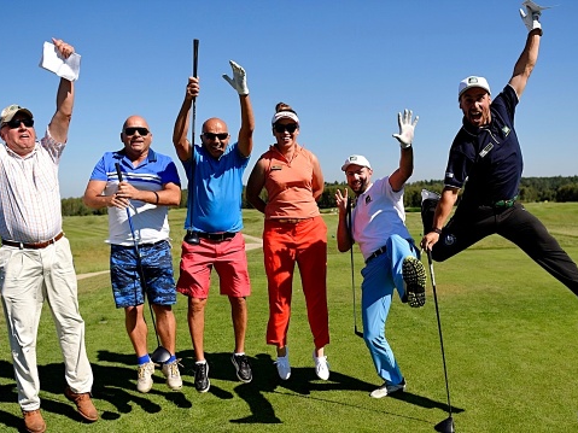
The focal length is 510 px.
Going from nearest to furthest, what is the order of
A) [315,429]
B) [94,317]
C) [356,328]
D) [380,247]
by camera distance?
[315,429] → [380,247] → [356,328] → [94,317]

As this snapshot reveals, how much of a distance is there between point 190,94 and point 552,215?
38.4m

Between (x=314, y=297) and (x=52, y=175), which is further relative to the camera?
(x=314, y=297)

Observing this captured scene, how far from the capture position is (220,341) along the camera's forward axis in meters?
6.42

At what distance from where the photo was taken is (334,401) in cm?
452

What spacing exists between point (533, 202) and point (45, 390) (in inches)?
2352

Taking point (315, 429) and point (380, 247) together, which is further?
point (380, 247)

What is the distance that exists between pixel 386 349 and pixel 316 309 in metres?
0.93

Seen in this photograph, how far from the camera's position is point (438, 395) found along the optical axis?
4569 millimetres

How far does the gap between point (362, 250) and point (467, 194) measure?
1.18 metres

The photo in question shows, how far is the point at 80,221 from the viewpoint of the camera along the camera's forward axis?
180 feet

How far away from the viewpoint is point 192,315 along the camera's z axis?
5.03m

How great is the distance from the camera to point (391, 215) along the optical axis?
490cm

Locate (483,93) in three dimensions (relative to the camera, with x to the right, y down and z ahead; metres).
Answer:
(1.79, -1.13, 4.73)

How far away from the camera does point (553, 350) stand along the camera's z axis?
18.9 feet

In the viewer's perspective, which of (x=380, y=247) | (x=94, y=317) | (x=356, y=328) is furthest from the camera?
(x=94, y=317)

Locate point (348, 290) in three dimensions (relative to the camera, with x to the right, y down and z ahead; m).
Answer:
(1.16, 1.44, 10.06)

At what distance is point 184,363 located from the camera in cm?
585

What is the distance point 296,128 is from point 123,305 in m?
2.45

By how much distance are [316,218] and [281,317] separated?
1.08m

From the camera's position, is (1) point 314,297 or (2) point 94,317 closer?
(1) point 314,297

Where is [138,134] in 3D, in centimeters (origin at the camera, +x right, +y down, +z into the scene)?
(-143, -78, 484)

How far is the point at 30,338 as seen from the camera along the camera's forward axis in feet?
13.6
